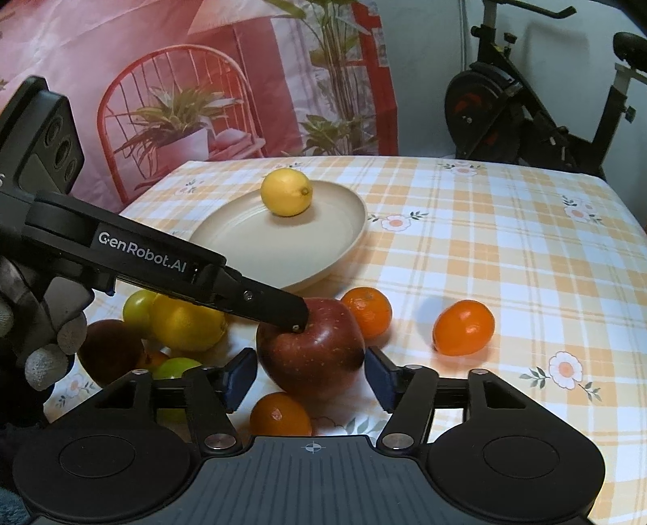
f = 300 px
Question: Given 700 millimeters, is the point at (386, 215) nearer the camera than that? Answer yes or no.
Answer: yes

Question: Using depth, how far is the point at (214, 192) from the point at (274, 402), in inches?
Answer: approx. 16.1 inches

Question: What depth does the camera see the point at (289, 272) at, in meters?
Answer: approx. 0.278 meters

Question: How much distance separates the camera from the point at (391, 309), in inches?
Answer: approx. 8.1 inches

